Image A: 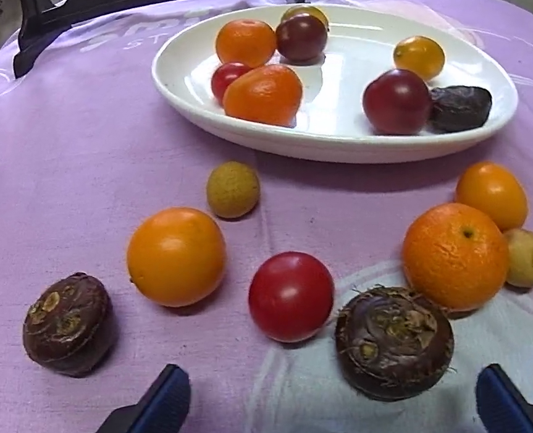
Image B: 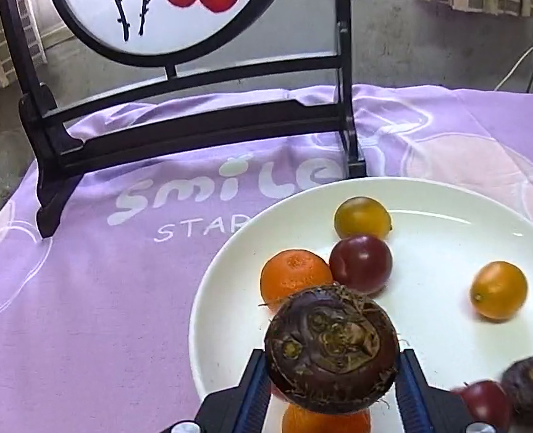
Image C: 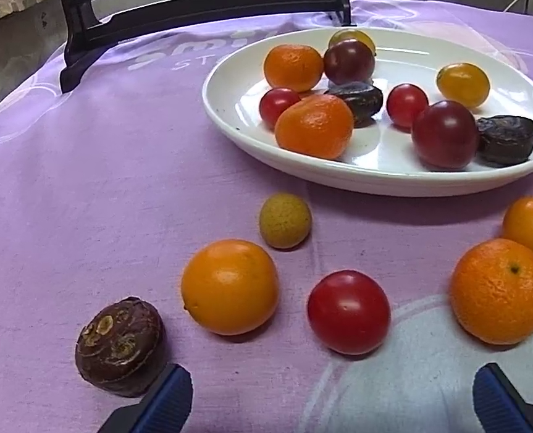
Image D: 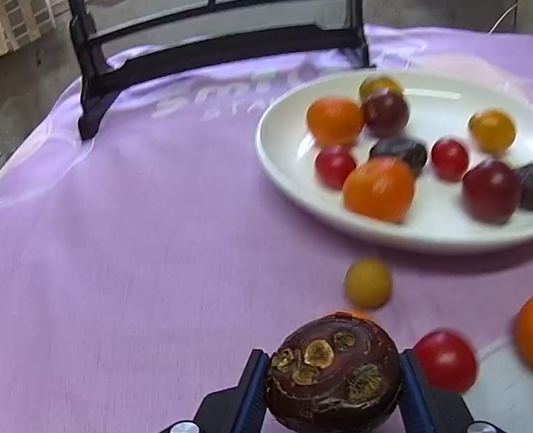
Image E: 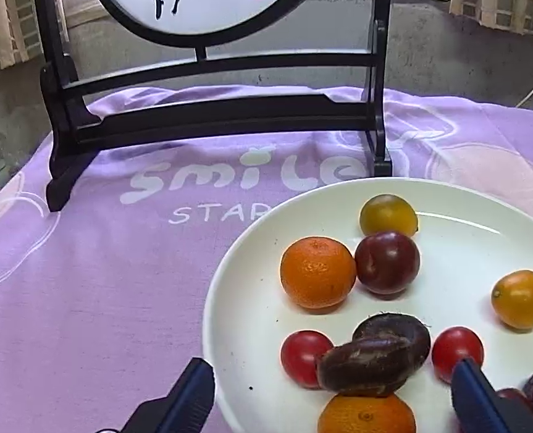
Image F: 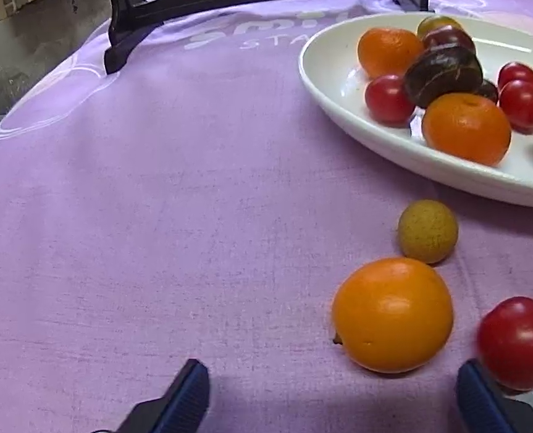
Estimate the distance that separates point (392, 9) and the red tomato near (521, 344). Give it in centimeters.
40.3 cm
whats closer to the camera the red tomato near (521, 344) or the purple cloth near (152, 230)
The red tomato
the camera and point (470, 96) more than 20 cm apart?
No
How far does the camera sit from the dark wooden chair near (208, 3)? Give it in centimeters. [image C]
42.3 cm
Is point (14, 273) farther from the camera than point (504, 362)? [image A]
Yes
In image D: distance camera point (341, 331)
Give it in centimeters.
10.9 cm
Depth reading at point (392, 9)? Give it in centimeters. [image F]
37.5 cm
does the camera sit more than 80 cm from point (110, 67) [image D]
No
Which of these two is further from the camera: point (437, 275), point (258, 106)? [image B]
Point (258, 106)
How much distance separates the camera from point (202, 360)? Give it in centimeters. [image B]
19.5 cm
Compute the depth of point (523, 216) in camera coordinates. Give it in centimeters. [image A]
15.3 cm
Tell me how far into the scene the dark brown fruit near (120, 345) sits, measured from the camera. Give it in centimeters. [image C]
13.1 cm
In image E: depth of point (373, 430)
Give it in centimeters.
13.1 cm
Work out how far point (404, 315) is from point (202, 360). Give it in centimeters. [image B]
13.0 cm
